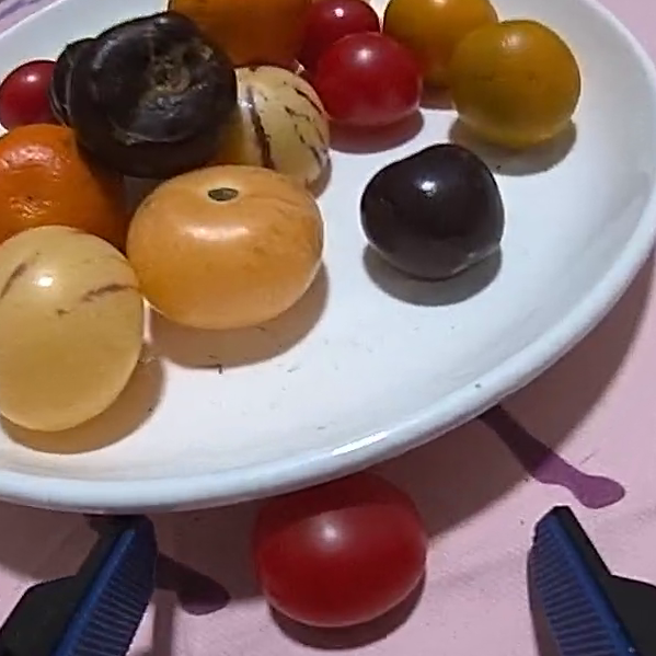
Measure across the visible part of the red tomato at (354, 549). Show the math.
True size ≈ 3.1 cm
Endpoints: (259, 578), (424, 529)
Size in pixels = sqrt((424 - 259)^2 + (578 - 529)^2) = 172 px
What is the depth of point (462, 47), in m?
0.171
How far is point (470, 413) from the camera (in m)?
0.108
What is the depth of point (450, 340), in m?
0.149
